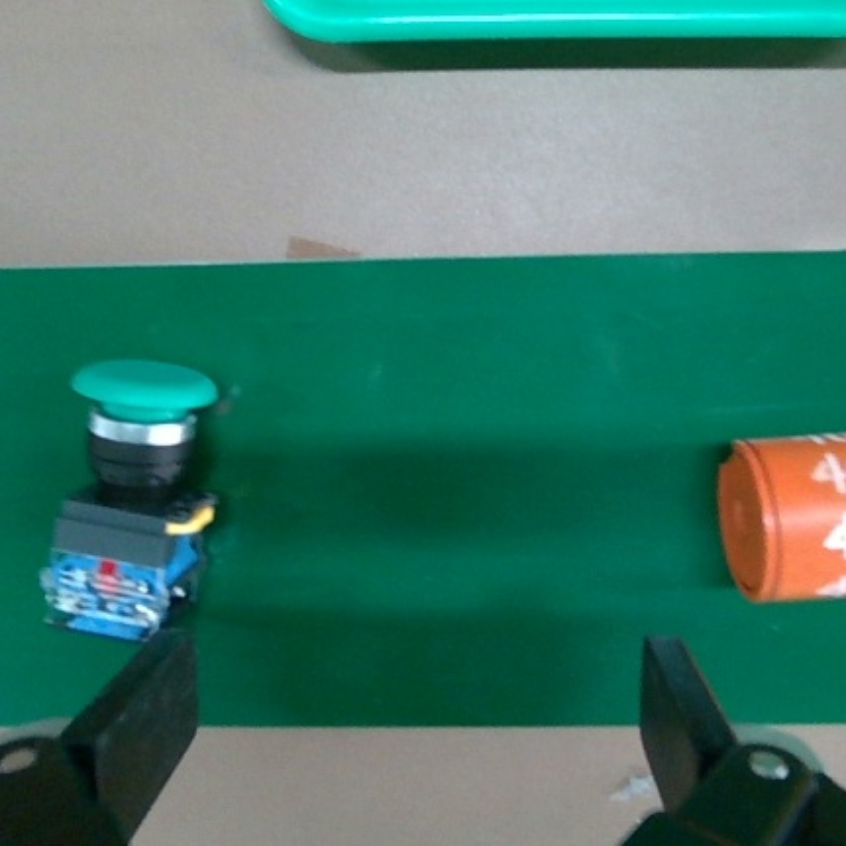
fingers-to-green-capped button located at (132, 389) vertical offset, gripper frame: Up by 5.0 cm
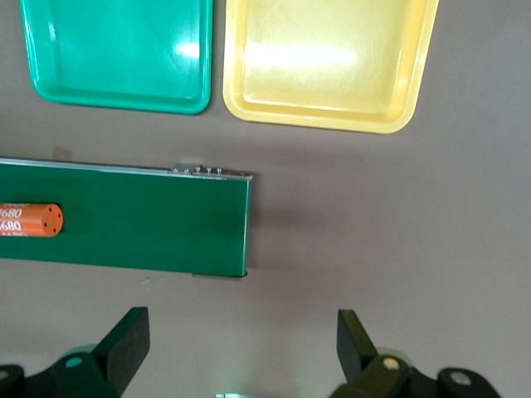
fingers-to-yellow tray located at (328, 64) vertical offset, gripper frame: Up by 21.7 cm
